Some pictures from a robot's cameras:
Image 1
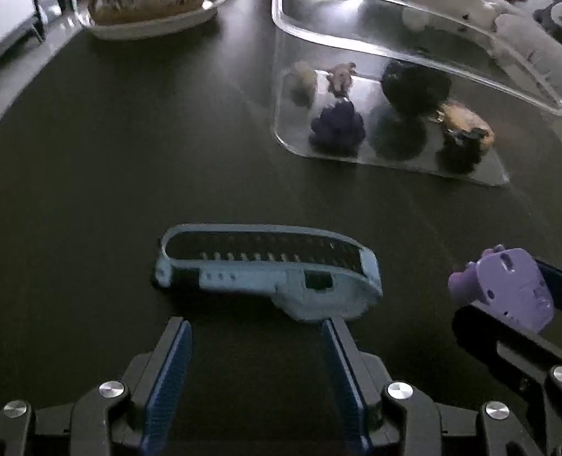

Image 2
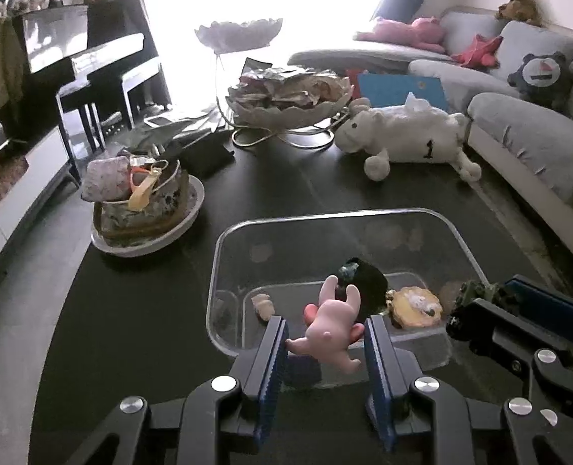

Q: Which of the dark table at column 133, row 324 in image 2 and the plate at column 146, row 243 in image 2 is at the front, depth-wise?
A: dark table
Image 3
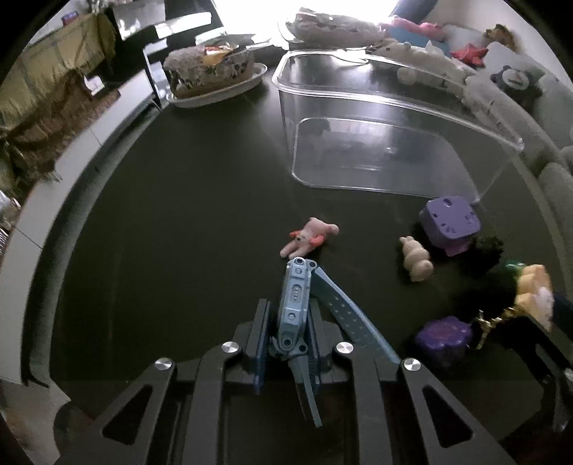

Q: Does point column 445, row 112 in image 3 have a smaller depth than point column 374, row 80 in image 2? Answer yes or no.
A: yes
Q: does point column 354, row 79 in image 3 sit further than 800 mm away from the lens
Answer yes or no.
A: no
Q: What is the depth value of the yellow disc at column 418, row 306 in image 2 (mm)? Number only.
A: 307
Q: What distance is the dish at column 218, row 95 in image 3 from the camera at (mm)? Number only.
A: 294
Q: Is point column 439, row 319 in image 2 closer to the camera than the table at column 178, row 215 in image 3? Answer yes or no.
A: no
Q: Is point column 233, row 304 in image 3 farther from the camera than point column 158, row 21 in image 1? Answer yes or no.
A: no
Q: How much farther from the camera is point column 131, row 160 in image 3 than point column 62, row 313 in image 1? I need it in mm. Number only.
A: 100
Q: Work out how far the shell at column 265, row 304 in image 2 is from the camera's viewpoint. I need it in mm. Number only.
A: 325
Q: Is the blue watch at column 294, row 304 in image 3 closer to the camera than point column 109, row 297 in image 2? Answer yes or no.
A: yes
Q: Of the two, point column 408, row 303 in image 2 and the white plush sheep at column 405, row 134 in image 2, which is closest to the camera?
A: point column 408, row 303 in image 2
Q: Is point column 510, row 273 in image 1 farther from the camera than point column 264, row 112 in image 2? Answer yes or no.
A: no
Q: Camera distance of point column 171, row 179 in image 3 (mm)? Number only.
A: 214
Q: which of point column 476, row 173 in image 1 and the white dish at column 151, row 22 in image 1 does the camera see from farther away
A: white dish at column 151, row 22 in image 1
